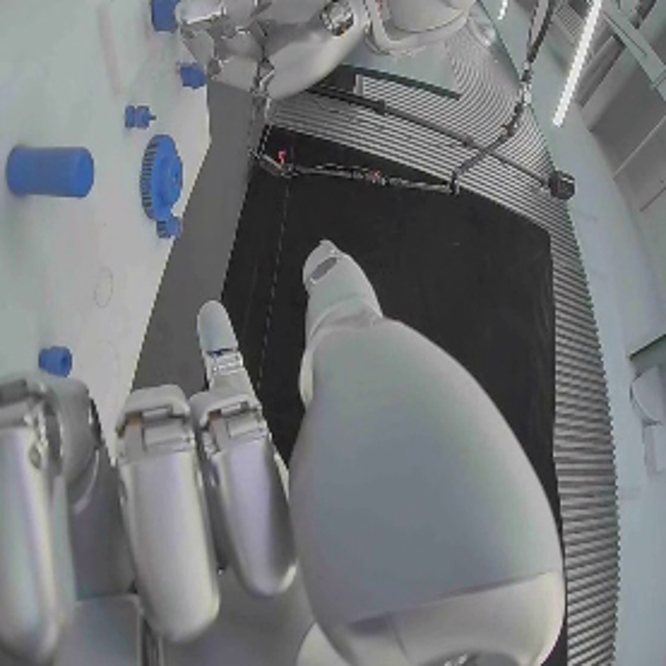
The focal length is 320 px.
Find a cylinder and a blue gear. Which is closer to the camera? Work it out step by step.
Cylinder: pixel (58, 171), depth ≈ 8.9 cm
Blue gear: pixel (159, 181), depth ≈ 23.7 cm
Comparison: 8.9 < 23.7
Answer: cylinder
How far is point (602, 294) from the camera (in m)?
1.52
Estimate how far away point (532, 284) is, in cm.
119.2
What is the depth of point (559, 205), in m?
1.49
